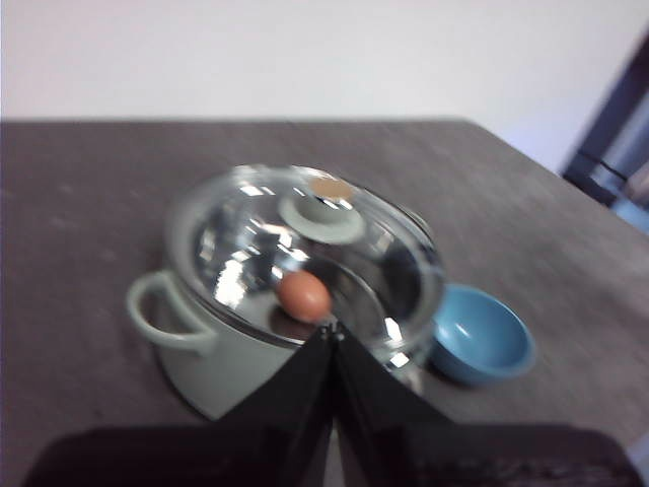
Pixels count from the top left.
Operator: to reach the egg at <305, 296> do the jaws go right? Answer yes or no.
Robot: no
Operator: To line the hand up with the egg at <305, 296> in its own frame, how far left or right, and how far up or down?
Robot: 25 millimetres to the left, 126 millimetres down
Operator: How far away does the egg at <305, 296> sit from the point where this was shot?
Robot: 433 millimetres
